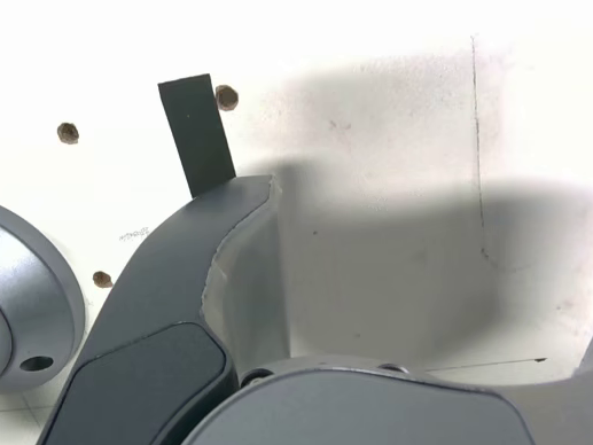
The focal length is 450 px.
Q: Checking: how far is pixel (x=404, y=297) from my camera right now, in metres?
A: Somewhere near 0.198 m.
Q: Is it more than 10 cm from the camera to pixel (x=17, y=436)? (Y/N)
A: Y
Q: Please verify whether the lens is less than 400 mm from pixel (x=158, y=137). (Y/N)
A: Y
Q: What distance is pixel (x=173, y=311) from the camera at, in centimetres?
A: 7.7 cm or so.
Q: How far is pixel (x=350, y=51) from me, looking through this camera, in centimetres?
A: Its depth is about 15.6 cm.
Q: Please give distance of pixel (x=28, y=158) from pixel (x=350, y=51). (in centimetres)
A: Straight line: 13.2 cm.
